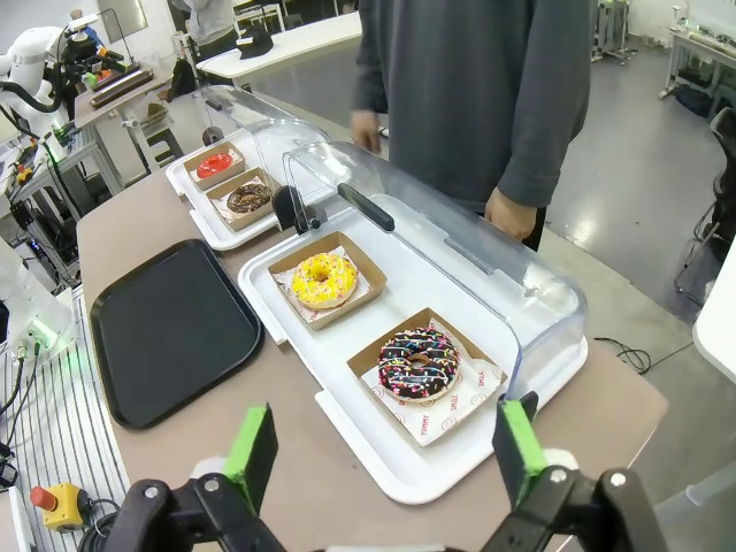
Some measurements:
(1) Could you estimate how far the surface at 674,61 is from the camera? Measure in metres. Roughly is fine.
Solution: 2.50 m
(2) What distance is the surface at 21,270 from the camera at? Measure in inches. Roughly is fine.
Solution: 27 in
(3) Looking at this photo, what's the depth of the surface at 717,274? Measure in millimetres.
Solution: 1445 mm
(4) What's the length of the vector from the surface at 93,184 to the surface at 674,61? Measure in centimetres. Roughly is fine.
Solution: 470 cm
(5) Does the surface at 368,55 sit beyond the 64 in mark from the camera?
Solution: No
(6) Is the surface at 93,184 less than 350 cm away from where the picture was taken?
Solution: Yes
